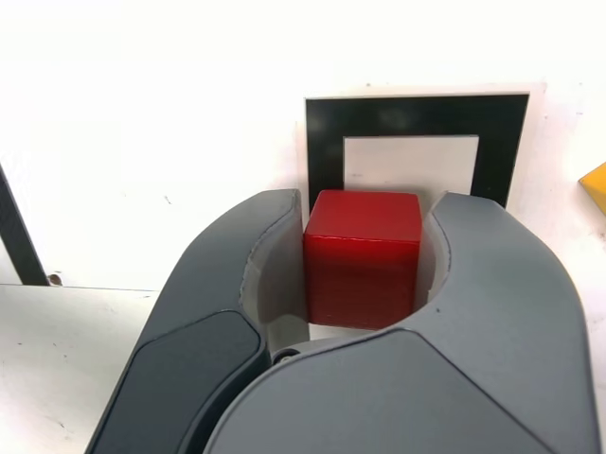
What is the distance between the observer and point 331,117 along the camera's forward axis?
172mm

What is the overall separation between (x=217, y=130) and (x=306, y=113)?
1.75 inches

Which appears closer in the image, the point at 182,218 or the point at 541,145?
the point at 541,145

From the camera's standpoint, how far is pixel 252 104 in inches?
6.83

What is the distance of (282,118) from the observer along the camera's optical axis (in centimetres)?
17.5

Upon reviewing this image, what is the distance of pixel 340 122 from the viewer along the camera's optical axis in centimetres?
17.3

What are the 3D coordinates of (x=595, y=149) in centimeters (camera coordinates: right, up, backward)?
(13.3, 3.5, -16.6)

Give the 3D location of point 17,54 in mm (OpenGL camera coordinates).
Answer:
(-135, 83, -175)

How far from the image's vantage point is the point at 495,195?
0.179 meters

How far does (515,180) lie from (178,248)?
18.0 centimetres

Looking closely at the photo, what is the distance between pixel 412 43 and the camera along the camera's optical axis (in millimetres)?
155

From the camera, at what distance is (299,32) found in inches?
6.23

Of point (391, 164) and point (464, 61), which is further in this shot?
point (391, 164)

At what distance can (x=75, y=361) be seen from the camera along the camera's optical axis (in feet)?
0.868

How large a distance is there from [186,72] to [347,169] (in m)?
0.088

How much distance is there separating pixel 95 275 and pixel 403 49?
0.214 meters
